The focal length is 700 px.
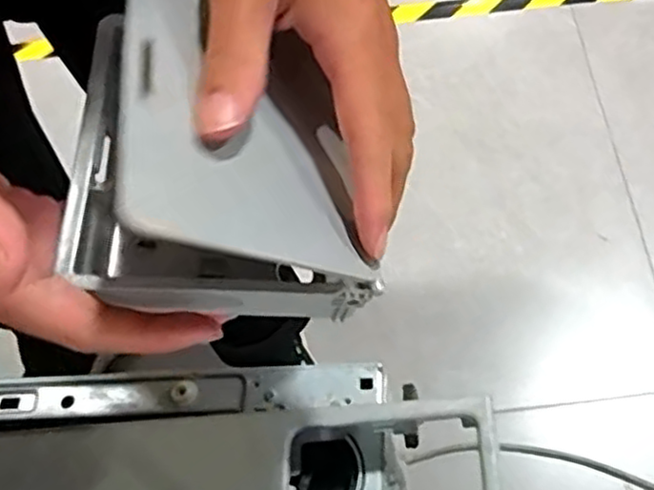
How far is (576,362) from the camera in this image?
37.16 inches

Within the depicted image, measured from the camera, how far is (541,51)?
1.208 metres

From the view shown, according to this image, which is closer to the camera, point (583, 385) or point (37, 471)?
point (37, 471)

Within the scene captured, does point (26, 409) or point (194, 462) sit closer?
point (194, 462)

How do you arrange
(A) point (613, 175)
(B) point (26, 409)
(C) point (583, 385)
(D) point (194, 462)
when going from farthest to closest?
(A) point (613, 175)
(C) point (583, 385)
(B) point (26, 409)
(D) point (194, 462)

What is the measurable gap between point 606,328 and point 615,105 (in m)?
0.403

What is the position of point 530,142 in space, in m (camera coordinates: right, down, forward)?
(0.336, -0.168, 1.111)

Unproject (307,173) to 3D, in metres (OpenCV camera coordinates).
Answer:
(-0.006, -0.026, 0.260)

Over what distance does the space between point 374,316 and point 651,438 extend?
40.9cm

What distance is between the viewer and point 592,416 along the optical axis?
2.960 feet

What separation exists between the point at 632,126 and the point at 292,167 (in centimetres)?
100.3

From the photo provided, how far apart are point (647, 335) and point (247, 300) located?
2.717 ft

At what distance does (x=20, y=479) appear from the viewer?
15.38 inches

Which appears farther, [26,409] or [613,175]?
[613,175]

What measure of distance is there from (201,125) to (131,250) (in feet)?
0.246

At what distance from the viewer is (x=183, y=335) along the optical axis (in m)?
0.251

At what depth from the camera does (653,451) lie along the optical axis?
0.859m

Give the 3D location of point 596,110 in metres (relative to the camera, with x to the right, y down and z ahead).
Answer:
(0.457, -0.229, 1.128)

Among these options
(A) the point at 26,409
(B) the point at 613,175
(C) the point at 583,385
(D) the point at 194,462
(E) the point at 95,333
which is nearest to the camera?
(E) the point at 95,333

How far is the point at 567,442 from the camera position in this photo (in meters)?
0.893

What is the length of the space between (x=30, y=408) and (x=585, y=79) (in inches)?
39.95

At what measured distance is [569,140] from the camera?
1.103 m

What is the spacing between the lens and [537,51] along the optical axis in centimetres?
120.9
